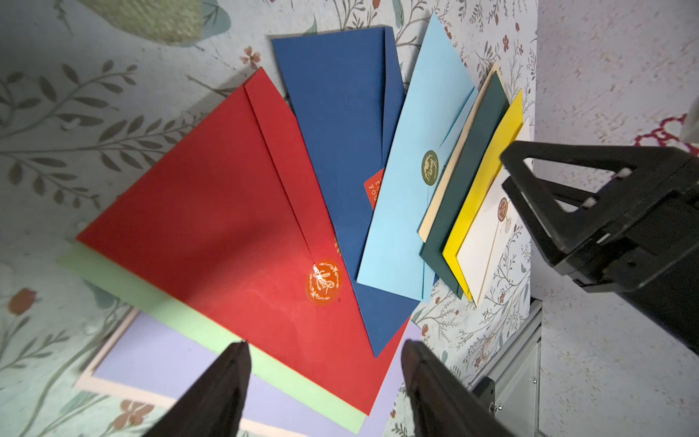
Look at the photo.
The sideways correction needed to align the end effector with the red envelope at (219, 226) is 6cm to the left.
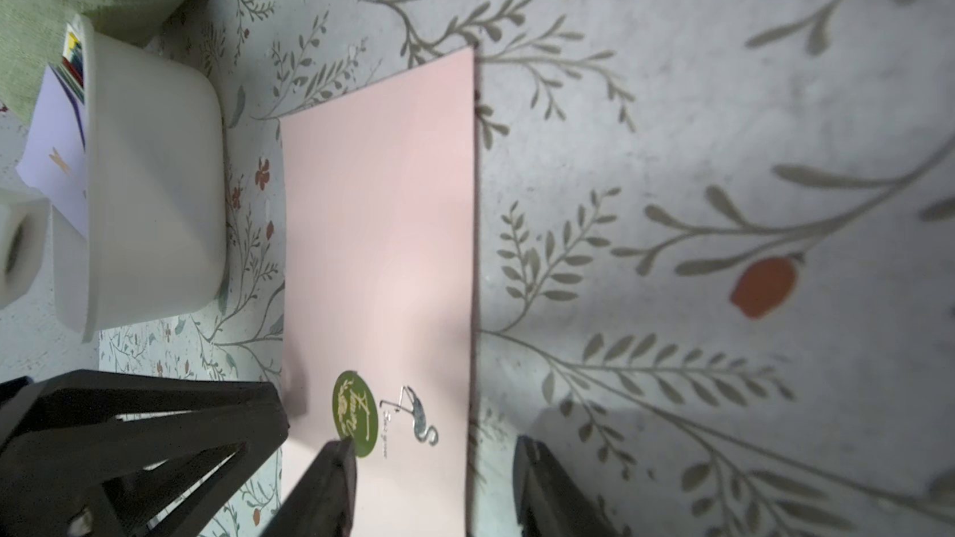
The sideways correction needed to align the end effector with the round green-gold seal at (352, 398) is 3cm to the left.
